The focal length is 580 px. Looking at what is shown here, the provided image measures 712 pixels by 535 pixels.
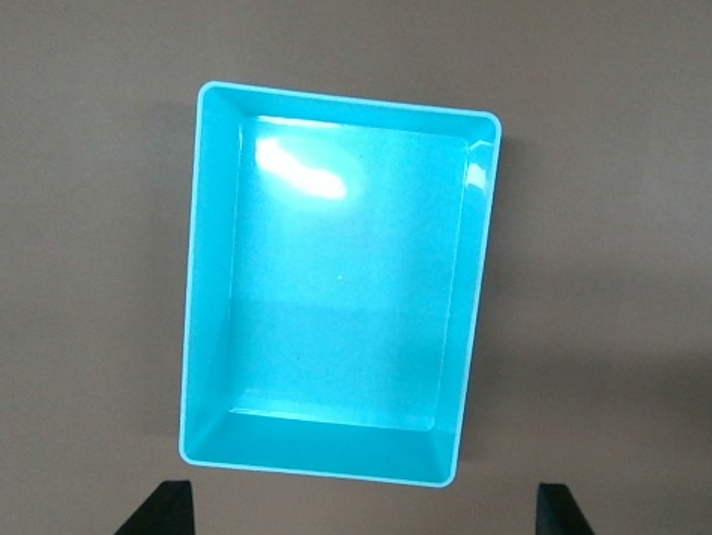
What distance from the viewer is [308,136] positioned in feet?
1.877

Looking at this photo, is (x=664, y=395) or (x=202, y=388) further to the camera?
(x=664, y=395)

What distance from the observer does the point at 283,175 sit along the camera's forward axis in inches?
22.72

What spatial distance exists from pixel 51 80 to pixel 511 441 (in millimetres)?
575

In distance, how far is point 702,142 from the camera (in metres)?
0.553

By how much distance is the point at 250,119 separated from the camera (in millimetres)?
573

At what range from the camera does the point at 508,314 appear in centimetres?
58.2

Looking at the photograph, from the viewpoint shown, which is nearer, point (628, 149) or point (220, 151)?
point (220, 151)

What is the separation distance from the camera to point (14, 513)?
62.9cm

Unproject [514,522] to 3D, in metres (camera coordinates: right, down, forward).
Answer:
(0.172, 0.276, 0.606)

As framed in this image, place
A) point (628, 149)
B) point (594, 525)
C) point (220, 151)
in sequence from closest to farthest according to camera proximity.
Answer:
point (220, 151), point (628, 149), point (594, 525)

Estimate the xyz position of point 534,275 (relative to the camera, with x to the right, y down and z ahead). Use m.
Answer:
(0.180, 0.008, 0.576)

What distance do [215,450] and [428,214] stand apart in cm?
29.8

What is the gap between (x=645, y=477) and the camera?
0.594m

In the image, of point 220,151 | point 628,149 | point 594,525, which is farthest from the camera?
point 594,525

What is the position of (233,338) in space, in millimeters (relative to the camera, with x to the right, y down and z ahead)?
(-123, 73, 597)

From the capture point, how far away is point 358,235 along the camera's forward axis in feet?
1.903

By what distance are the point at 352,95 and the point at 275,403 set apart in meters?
0.317

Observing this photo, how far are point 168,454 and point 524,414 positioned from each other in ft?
1.232

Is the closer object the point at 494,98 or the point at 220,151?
the point at 220,151

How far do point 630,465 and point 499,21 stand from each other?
0.473 m

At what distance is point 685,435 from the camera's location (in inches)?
23.09

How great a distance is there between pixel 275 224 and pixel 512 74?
271mm
